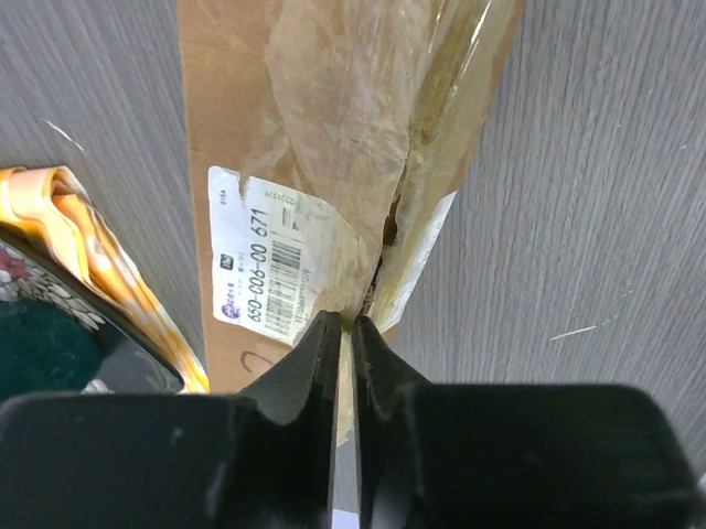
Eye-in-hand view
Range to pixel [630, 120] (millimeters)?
Approx. 159 millimeters.
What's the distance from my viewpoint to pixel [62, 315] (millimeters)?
Approx. 316 millimeters.
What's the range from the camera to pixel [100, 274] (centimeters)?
Approx. 27.5 centimeters.
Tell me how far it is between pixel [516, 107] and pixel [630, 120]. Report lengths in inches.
Approx. 1.6 inches.
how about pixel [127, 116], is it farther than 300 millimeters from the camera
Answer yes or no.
No.
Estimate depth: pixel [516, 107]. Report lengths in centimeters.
Approx. 16.6 centimeters.
